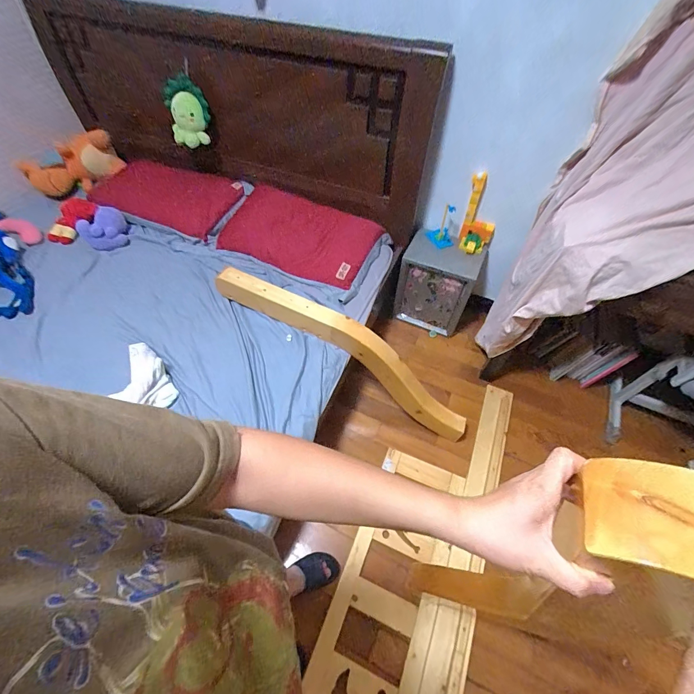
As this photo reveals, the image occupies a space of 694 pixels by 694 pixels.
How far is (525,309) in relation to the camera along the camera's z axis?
42.73 inches

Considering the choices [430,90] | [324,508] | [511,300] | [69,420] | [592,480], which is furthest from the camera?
[511,300]

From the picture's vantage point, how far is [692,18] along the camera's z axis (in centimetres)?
81.8

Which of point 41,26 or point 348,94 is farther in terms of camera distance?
point 41,26

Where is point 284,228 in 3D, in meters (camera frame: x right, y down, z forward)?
(-0.272, -0.520, 1.499)

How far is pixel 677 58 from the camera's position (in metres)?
0.85

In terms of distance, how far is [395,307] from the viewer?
1.63 m

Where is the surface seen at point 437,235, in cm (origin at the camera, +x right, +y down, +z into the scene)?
(38.5, -47.4, 145.4)

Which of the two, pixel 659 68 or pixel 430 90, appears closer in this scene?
pixel 659 68

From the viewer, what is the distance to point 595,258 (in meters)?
0.92

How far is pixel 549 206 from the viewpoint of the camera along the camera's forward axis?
3.845 ft

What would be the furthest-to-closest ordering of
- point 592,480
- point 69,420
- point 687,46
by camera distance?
point 687,46 > point 592,480 > point 69,420

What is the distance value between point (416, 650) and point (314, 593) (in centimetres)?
32.9

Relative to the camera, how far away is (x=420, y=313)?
5.219ft

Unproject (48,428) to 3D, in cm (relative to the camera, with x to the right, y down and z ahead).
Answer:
(-18.3, 5.0, 21.0)

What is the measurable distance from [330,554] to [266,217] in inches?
51.92

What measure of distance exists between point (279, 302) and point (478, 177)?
0.87 m

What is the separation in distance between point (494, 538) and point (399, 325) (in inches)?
54.85

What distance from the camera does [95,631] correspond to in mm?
195

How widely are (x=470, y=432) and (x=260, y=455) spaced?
47.88 inches

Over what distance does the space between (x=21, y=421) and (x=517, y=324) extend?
47.66 inches

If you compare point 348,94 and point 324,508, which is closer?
point 324,508

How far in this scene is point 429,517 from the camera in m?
0.30
